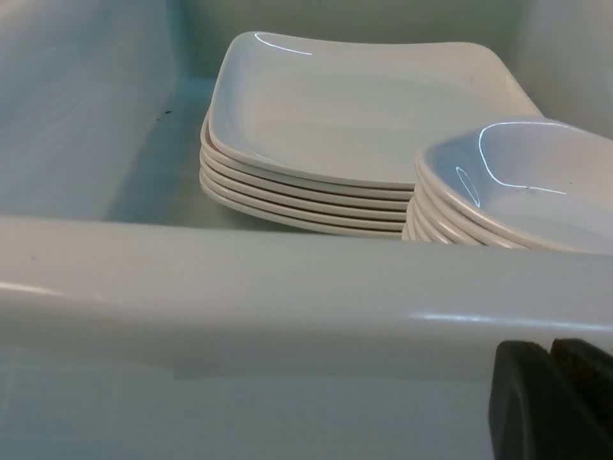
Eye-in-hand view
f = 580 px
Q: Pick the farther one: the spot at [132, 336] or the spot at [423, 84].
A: The spot at [423, 84]
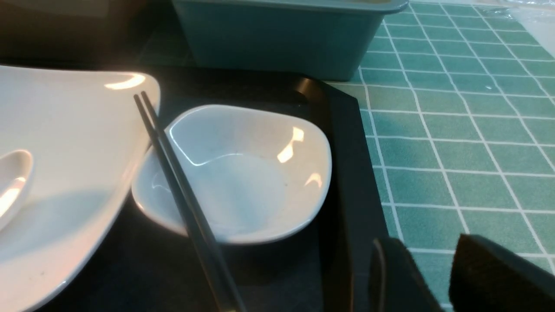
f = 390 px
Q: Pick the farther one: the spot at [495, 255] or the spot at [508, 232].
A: The spot at [508, 232]
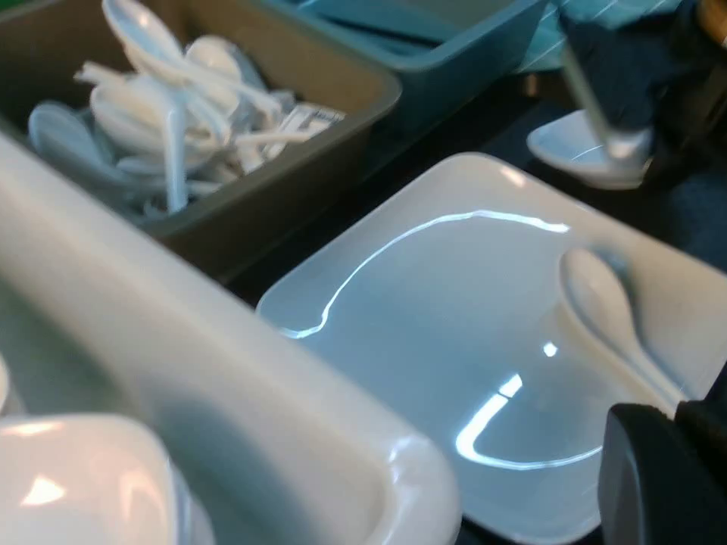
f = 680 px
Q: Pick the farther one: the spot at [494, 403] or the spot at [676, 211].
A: The spot at [676, 211]
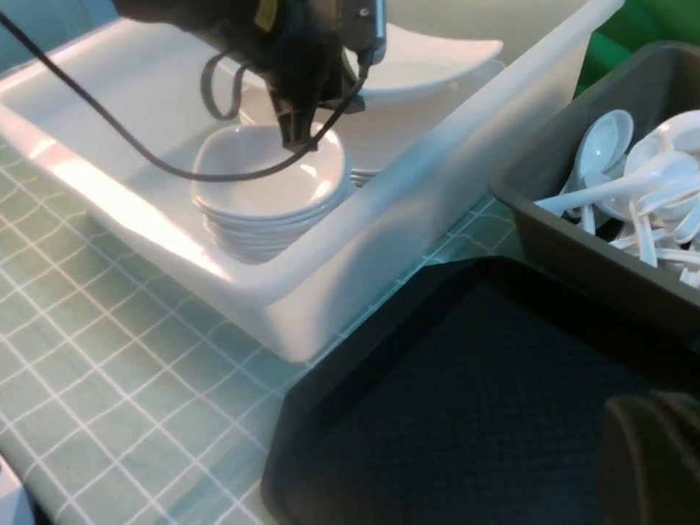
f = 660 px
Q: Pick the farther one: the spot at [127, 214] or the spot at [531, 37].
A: The spot at [531, 37]
